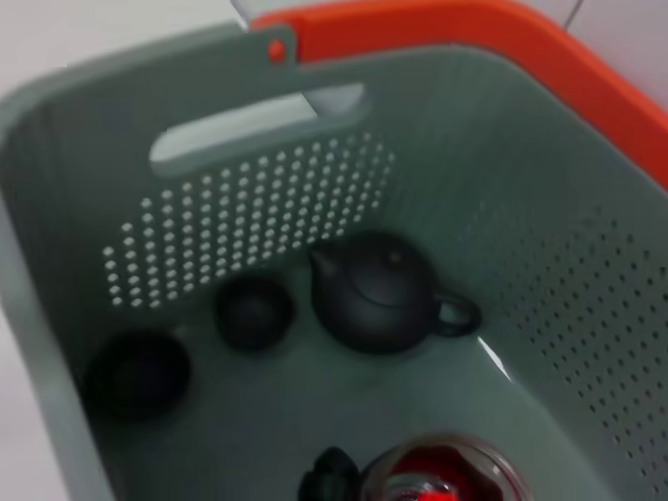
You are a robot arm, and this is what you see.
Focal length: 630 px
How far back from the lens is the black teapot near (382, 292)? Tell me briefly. 36.6 centimetres.
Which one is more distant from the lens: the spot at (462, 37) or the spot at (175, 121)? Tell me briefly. That would be the spot at (462, 37).
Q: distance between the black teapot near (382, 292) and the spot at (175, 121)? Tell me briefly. Around 15.6 centimetres, point to point.
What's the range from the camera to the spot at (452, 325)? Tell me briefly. I'd estimate 40.3 centimetres.
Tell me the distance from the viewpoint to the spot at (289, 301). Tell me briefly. Maybe 38.4 centimetres.
